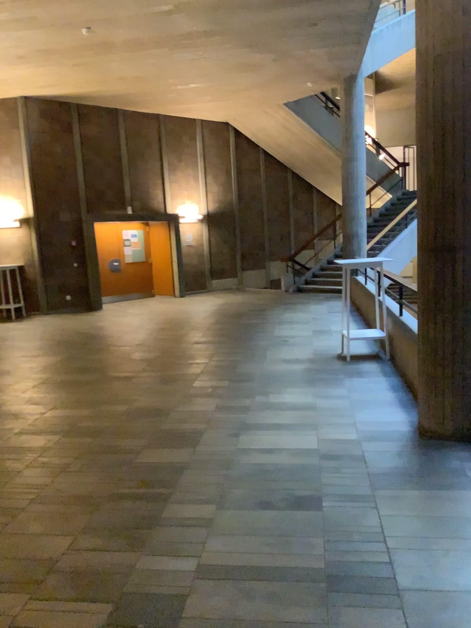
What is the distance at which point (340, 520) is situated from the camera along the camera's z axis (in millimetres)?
2787

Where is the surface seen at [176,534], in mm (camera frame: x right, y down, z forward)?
(-301, 1186, 2732)

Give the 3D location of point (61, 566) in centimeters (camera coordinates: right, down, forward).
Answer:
(-83, 125, 252)

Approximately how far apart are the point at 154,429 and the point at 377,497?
195 cm

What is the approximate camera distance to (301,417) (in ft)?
14.4

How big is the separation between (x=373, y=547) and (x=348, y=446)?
1.21 metres

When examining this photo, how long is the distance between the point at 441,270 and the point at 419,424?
116 cm

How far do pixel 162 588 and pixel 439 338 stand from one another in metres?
2.44

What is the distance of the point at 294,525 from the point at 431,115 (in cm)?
275

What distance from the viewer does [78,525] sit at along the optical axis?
9.44 feet

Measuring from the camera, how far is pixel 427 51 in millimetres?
3529

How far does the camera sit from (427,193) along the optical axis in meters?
3.66

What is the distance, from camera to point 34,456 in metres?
3.83

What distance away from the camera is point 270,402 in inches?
189

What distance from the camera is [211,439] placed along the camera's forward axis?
4.02 meters

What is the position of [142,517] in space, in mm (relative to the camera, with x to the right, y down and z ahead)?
(-513, 1171, 2918)

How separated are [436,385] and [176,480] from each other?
6.33 ft

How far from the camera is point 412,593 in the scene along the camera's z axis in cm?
222
